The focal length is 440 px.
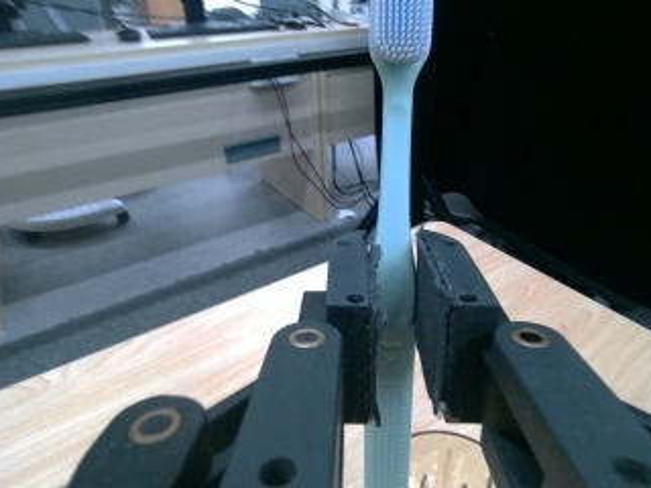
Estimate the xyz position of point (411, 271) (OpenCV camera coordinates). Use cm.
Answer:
(2.0, 0.6, 10.1)

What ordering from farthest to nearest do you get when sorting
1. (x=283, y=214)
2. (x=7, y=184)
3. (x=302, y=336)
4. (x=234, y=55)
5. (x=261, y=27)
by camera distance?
(x=283, y=214) > (x=261, y=27) > (x=7, y=184) > (x=234, y=55) > (x=302, y=336)

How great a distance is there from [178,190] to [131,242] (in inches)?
21.11

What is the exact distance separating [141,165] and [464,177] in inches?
45.25

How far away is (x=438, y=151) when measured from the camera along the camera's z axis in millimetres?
1587

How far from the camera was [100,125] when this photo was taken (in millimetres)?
1366

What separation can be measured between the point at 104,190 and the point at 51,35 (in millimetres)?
540

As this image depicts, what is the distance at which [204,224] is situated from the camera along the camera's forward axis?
2016 mm

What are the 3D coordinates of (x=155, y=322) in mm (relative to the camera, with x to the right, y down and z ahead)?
(-552, 256, 1469)

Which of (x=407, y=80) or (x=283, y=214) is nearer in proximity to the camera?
(x=407, y=80)

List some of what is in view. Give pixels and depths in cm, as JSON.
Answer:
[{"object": "toothbrush", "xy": [393, 184], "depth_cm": 9.8}, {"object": "drawer", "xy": [161, 153], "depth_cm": 149.9}]

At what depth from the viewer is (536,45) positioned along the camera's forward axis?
1.220 metres

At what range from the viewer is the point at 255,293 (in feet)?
1.684

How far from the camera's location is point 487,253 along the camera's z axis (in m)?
0.558

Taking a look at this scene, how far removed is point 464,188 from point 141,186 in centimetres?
116.4

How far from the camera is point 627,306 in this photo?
1148 mm

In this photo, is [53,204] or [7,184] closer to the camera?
[7,184]

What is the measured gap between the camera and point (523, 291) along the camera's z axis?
19.20 inches
